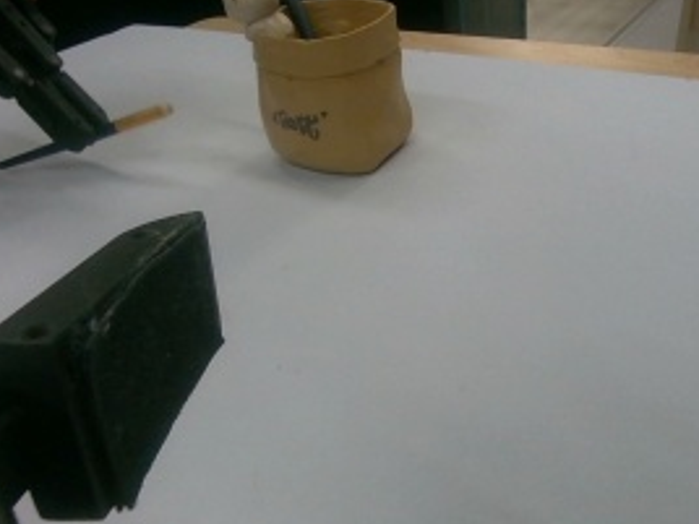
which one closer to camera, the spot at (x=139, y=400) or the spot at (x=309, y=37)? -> The spot at (x=139, y=400)
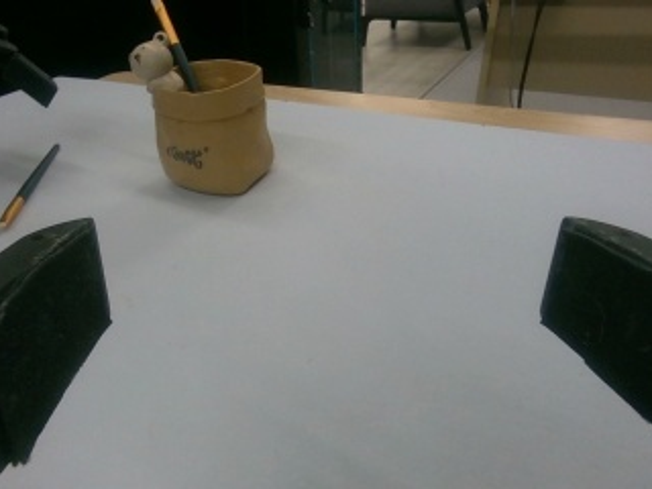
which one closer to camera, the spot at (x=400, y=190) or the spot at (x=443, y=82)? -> The spot at (x=400, y=190)
